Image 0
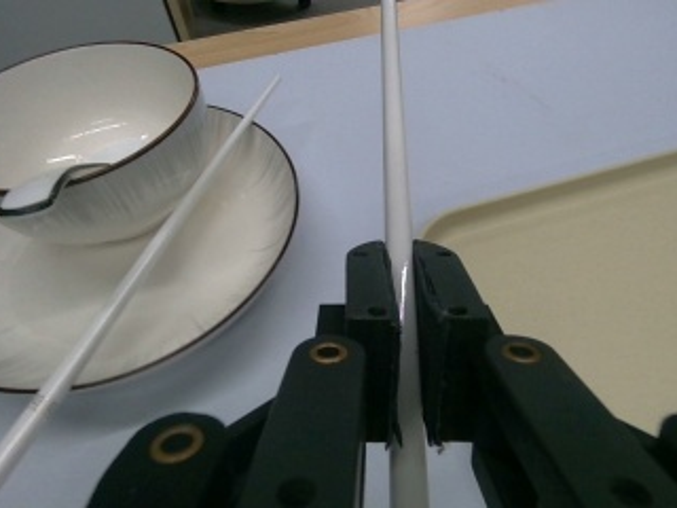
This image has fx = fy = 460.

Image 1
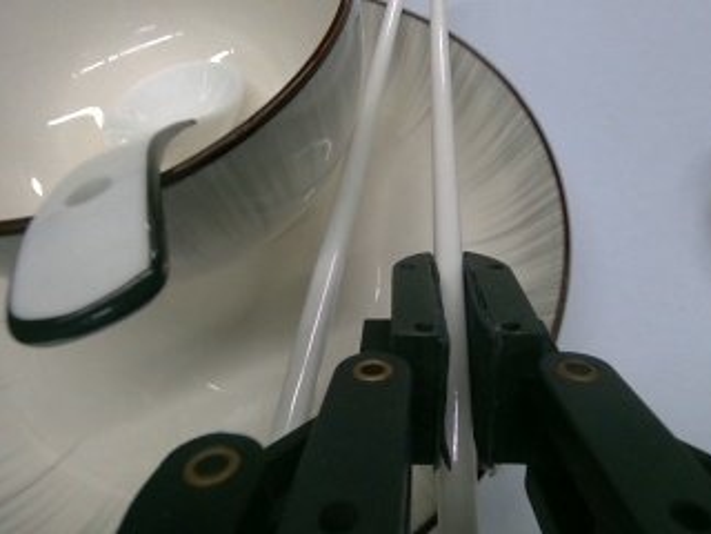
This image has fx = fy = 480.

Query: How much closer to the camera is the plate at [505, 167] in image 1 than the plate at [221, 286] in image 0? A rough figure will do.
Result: 9 centimeters
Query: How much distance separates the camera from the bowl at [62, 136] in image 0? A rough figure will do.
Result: 25 centimeters
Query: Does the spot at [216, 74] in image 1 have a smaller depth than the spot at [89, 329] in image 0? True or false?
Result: True
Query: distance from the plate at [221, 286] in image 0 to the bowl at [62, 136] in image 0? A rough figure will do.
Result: 12 centimeters
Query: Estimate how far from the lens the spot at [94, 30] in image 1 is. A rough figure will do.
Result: 15 centimeters
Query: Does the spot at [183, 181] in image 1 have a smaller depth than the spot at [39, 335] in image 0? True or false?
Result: True
